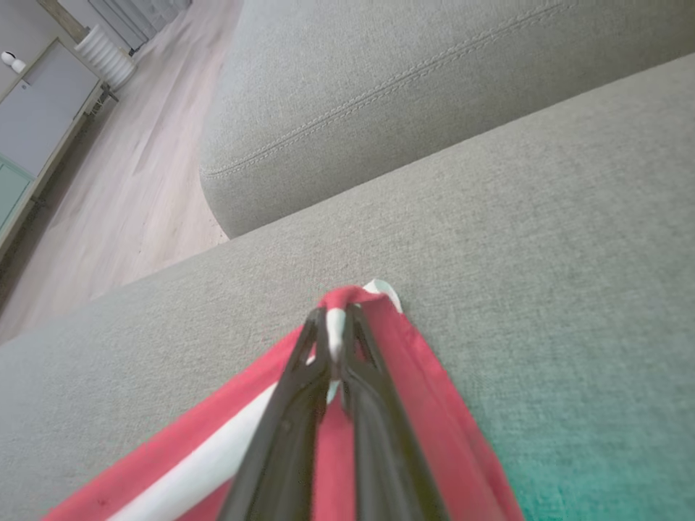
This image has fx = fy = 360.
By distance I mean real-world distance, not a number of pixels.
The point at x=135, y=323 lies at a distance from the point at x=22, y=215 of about 228.6 centimeters.
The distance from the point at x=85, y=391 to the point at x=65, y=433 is 2.8 centimeters.
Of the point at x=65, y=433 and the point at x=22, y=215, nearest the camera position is the point at x=65, y=433.
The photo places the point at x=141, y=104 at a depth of 220.1 centimeters.
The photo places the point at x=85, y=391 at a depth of 22.2 centimeters.
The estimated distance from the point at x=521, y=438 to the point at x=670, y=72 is 16.2 centimeters.
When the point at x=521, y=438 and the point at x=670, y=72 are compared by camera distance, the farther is the point at x=670, y=72.
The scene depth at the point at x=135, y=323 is 25.0 centimeters.
